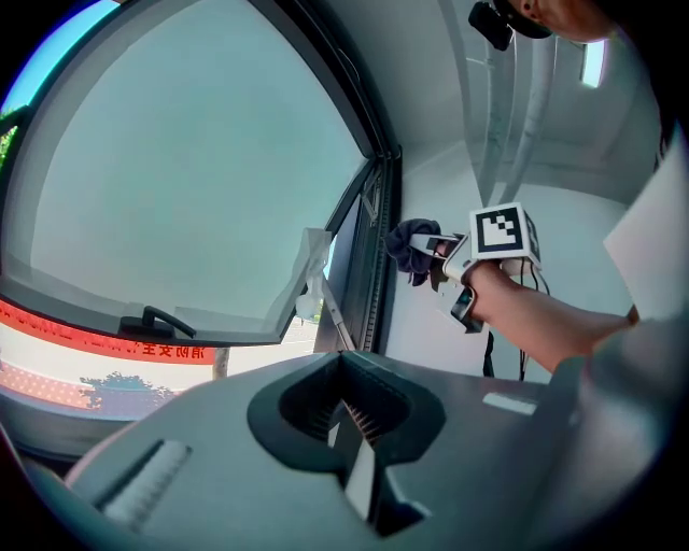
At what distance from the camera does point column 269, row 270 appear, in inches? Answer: Roughly 17.2 inches from the viewpoint.
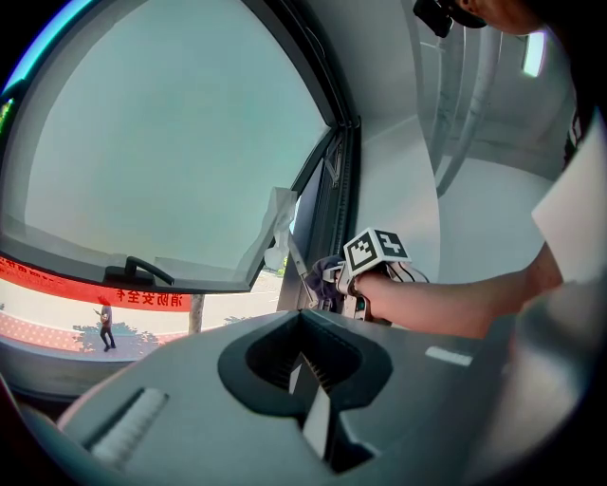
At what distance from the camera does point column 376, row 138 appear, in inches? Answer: Roughly 18.7 inches from the viewpoint.
